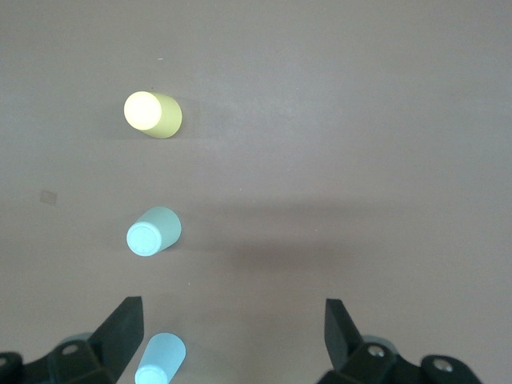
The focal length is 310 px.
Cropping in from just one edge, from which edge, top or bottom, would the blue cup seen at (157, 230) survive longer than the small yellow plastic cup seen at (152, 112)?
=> Top
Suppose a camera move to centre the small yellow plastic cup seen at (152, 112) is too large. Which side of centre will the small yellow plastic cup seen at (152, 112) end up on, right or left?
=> Right
